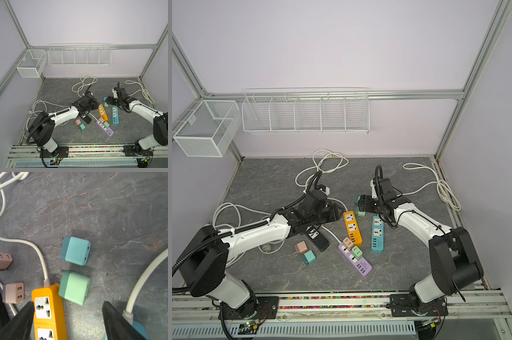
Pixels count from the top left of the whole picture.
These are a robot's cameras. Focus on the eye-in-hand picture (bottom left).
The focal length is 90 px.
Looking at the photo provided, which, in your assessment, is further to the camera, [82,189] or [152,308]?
[82,189]

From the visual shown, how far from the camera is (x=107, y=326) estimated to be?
0.306 feet

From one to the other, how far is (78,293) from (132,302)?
0.07 m

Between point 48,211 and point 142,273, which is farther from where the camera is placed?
point 48,211

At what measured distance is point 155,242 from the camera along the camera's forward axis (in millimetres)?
155

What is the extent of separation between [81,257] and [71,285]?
0.155ft

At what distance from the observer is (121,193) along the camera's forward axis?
0.17m

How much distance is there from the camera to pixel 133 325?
0.476 feet

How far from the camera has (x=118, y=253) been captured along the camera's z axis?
0.547ft

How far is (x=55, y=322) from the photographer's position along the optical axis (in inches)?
6.08

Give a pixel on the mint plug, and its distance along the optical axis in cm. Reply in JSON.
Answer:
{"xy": [75, 288], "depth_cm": 15.3}

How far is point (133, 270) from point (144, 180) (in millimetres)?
135

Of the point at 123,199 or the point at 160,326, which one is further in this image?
the point at 123,199

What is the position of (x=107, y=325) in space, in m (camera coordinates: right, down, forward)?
(0.020, 0.060, 0.094)

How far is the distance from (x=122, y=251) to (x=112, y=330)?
0.11 m

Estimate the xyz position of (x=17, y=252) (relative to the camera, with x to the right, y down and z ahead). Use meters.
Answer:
(-0.183, -0.008, 0.231)

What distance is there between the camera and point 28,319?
0.08 metres

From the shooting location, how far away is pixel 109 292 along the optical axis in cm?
16.6
